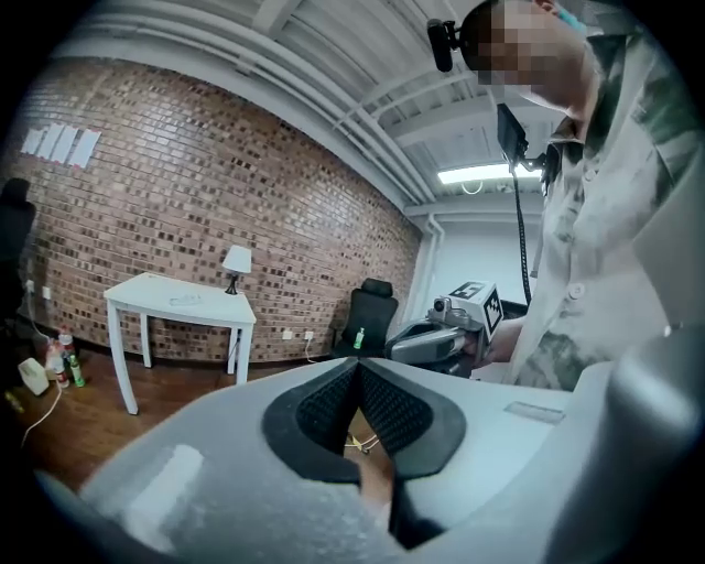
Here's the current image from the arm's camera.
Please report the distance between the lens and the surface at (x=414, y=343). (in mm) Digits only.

185

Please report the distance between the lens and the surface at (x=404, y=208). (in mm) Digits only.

2524

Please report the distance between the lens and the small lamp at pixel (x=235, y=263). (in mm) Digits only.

999

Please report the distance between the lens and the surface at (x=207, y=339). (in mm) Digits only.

1033

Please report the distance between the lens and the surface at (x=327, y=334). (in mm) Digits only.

1881

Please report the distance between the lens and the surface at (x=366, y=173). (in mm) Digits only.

1840

